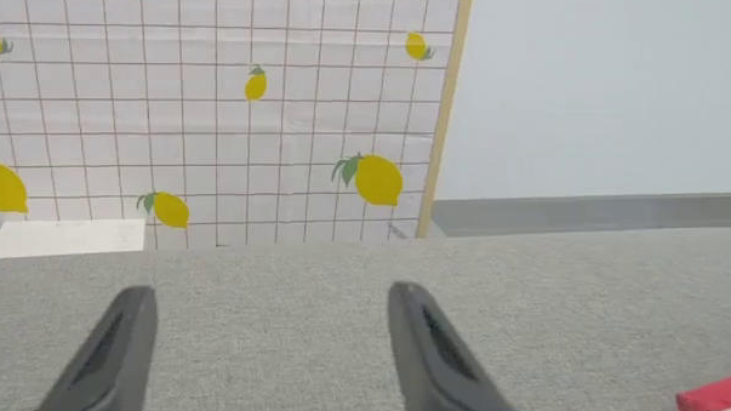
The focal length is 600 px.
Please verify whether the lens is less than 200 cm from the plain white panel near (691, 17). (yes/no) yes
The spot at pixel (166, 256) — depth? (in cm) about 39.8 cm
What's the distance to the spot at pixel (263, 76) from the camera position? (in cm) about 84.0 cm
